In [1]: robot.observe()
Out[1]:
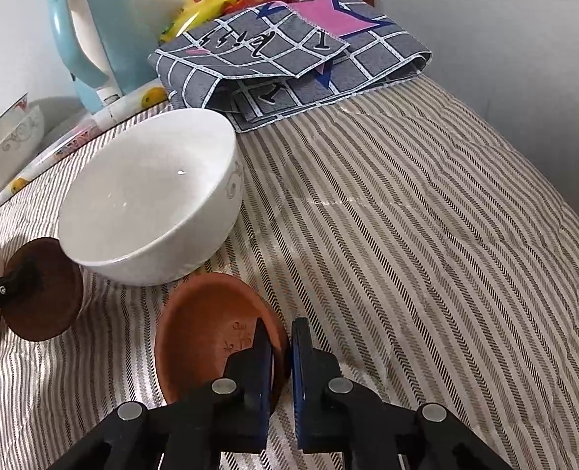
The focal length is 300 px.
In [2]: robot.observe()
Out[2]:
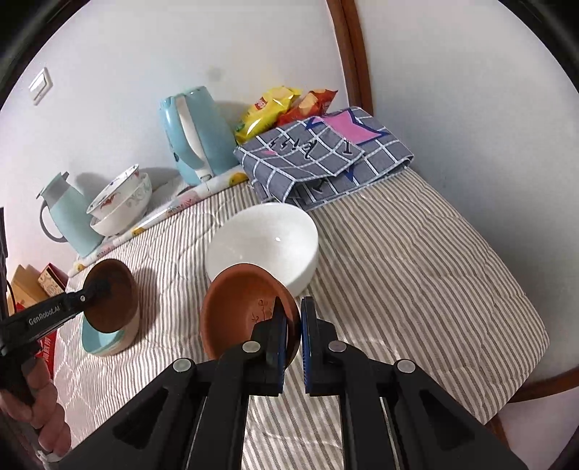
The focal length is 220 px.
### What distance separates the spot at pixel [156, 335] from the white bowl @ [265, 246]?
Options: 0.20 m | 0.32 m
0.20 m

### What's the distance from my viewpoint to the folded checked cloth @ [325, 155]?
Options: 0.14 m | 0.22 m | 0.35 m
0.35 m

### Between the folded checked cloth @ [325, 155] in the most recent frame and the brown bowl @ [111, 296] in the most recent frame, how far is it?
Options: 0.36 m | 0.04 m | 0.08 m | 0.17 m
0.36 m

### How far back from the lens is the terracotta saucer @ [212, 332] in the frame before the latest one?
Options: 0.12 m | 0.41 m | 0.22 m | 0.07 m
0.12 m

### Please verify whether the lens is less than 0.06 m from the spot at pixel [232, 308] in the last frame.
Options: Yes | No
No

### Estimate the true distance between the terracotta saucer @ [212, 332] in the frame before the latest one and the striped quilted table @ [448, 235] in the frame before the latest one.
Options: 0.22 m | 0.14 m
0.14 m

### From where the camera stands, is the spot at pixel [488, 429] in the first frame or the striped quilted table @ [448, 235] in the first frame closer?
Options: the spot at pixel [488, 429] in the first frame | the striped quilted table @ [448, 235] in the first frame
the spot at pixel [488, 429] in the first frame

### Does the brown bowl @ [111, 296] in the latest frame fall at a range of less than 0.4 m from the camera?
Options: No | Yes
Yes

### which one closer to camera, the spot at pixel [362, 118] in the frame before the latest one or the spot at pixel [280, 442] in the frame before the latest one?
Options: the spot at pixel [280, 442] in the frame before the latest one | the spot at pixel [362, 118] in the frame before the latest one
the spot at pixel [280, 442] in the frame before the latest one

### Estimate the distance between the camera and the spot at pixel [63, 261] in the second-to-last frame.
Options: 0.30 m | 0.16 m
0.16 m

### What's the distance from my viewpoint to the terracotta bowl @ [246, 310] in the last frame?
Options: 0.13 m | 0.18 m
0.13 m

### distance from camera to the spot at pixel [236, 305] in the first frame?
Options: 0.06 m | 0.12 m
0.12 m

